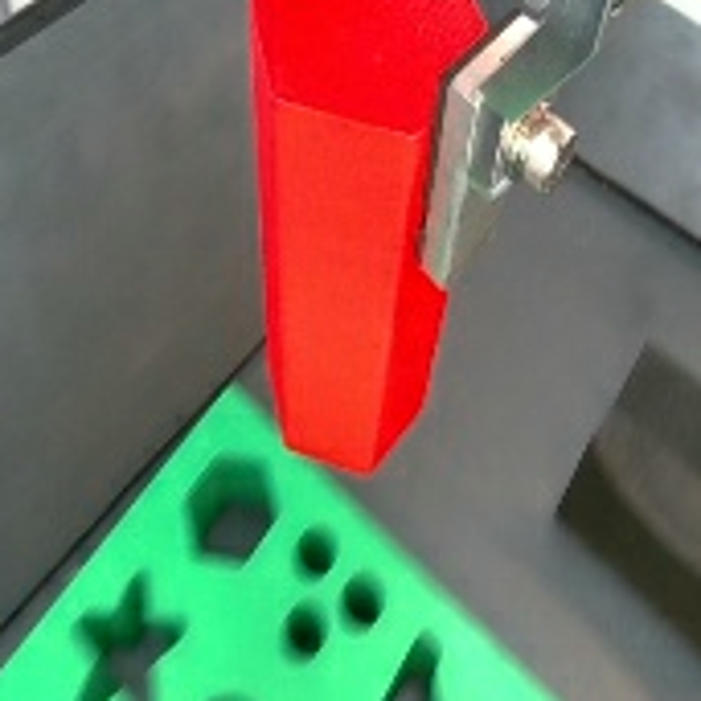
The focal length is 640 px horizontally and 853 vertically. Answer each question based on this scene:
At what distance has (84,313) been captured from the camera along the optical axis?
39.3 centimetres

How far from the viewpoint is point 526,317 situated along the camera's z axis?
48.7 centimetres

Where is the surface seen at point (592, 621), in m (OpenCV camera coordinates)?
(0.143, 0.119, 0.392)

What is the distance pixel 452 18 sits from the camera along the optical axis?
0.409ft

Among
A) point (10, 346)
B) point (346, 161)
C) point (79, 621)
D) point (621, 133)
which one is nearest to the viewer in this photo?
point (346, 161)

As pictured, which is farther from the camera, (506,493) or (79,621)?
(506,493)

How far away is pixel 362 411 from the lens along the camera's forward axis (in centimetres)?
16.8

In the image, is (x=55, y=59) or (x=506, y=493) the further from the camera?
(x=506, y=493)

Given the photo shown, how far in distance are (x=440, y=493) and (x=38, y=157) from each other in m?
0.296

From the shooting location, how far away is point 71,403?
392mm

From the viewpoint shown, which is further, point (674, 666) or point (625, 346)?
point (625, 346)

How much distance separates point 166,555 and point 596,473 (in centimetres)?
24.1

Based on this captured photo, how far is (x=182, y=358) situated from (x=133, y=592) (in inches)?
4.84

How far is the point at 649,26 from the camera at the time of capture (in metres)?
0.518

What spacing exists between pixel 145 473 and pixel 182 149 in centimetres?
16.4

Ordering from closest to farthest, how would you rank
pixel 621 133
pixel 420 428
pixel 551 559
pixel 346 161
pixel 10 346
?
pixel 346 161, pixel 10 346, pixel 551 559, pixel 420 428, pixel 621 133

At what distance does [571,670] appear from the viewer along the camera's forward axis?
37.9 cm

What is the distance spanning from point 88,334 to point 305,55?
0.320 meters

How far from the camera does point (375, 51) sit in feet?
0.390

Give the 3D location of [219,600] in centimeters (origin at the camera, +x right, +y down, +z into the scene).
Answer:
(-6.9, 9.8, 34.2)

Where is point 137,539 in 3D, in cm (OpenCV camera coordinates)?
(-11.7, 7.8, 35.5)

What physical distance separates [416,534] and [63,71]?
307 millimetres

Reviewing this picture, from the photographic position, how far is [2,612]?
0.376 meters
